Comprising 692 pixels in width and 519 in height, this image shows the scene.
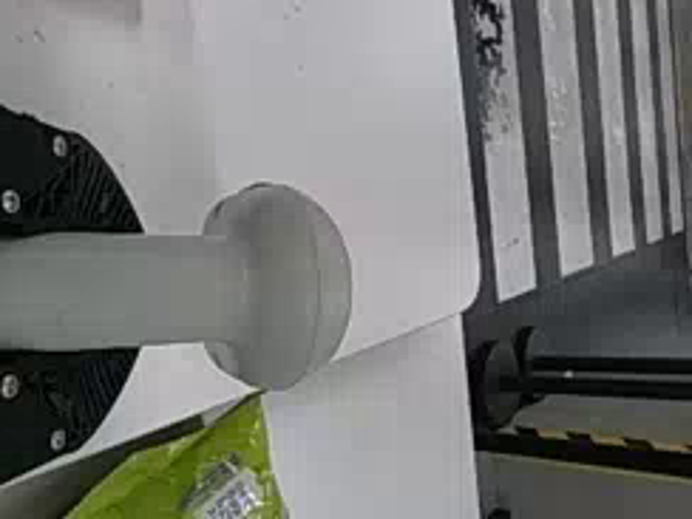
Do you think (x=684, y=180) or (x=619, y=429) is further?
(x=684, y=180)

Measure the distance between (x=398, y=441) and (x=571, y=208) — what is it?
2885mm

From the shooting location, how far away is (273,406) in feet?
1.32

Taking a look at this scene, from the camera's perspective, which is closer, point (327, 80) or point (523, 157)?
point (327, 80)

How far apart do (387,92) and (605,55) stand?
3829 millimetres

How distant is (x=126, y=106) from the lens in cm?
28.0

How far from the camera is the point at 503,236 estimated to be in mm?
2476

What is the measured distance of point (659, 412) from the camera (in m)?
2.24

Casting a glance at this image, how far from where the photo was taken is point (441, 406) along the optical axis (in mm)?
577

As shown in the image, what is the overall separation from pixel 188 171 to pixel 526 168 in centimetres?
255.7

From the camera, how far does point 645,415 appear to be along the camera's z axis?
2221 millimetres

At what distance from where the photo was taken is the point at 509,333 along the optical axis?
246.6 cm

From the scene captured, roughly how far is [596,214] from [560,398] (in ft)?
4.30

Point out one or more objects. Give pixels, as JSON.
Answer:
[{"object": "scanner", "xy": [282, 287]}]

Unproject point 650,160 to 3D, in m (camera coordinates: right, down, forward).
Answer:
(2.258, -0.735, 4.669)

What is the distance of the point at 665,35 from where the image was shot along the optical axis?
531.4cm

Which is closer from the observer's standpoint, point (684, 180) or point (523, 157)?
point (523, 157)

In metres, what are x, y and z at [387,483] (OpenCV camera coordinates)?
(0.033, 0.184, 0.498)
